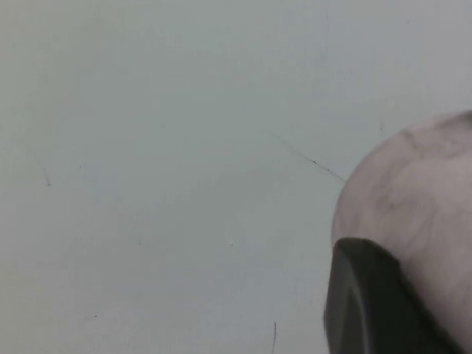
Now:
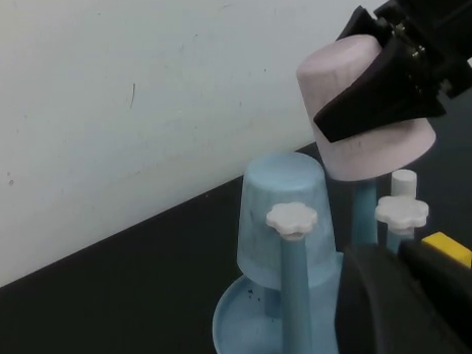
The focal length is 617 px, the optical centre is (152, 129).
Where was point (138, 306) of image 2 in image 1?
out of view
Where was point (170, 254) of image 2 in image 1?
out of view
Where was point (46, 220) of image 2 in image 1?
out of view
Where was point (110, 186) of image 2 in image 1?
out of view
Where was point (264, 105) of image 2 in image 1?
hidden
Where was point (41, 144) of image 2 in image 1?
out of view
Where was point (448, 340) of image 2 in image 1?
on the gripper
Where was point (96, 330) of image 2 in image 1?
out of view
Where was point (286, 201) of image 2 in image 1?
out of view
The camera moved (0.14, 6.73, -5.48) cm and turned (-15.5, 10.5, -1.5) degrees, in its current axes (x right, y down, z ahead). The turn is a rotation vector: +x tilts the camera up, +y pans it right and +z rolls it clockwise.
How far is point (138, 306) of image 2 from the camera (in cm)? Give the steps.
Match in image 1: out of view, so can't triangulate
Depth ~ 60.4 cm
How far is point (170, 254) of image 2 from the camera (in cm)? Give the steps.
Match in image 1: out of view, so can't triangulate
Depth ~ 68.2 cm
